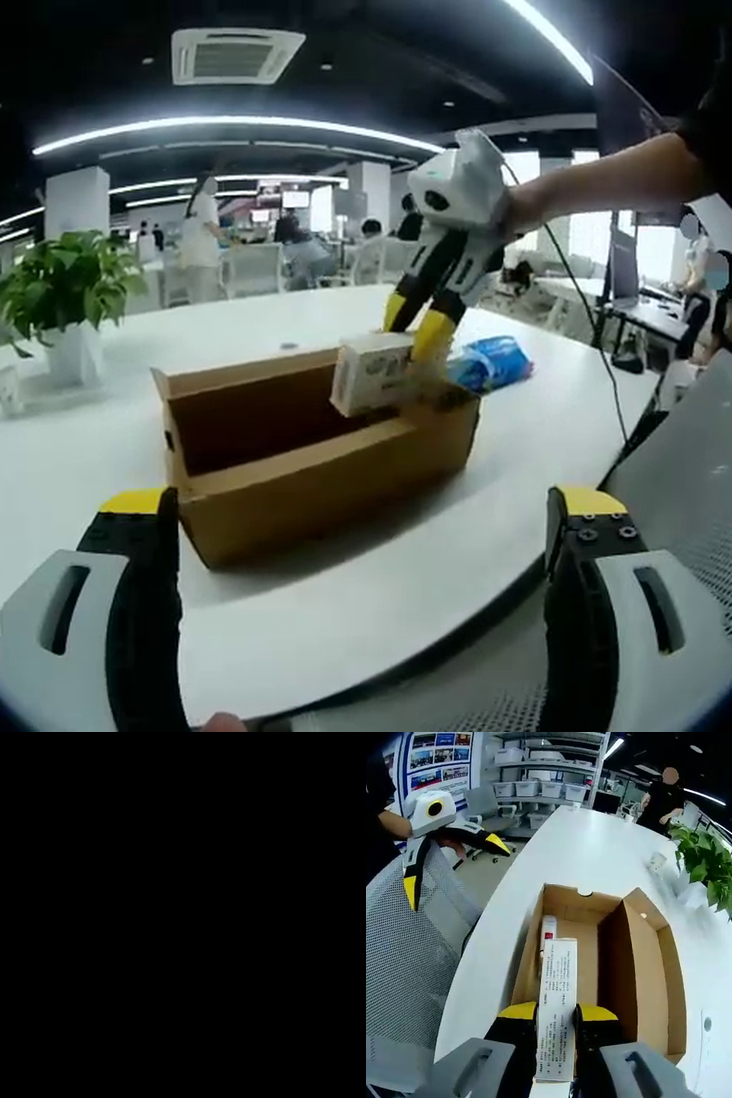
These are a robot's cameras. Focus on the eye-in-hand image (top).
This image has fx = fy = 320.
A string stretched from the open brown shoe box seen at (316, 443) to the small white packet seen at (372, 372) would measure seventeen centimetres.
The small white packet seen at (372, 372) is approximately six centimetres in width.
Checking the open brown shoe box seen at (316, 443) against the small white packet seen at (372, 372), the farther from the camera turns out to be the open brown shoe box.
